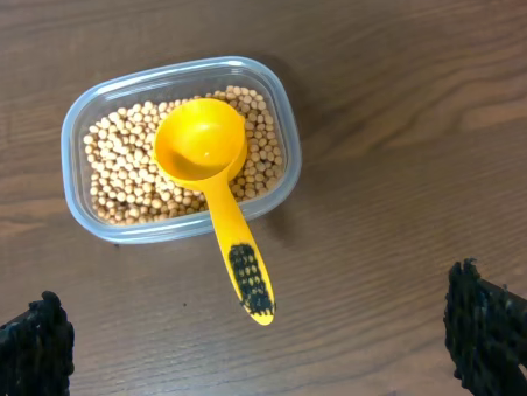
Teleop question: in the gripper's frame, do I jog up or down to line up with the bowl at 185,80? up
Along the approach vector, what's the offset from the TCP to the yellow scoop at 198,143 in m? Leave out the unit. 0.198
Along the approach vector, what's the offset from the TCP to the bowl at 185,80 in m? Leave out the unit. 0.214
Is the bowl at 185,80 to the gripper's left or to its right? left
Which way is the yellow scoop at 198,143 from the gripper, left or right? left
